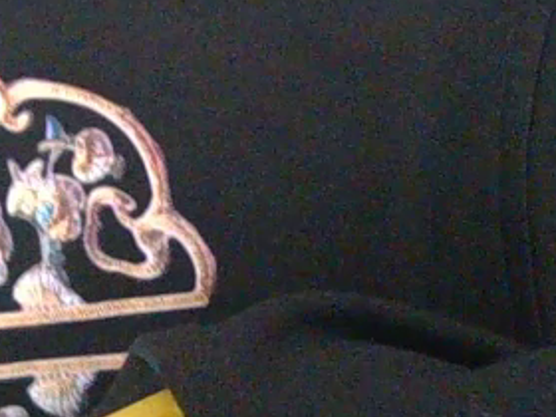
Say the depth of the point at (x=2, y=195). [millimeters] A rough figure will do.

Roughly 191 millimeters

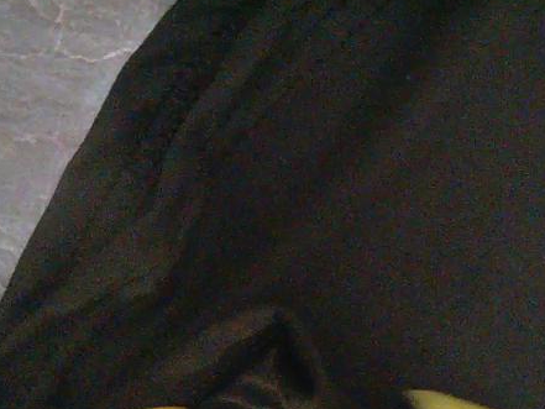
Say the depth of the point at (x=24, y=113). [millimeters] A rough figure will do.

Roughly 110 millimeters

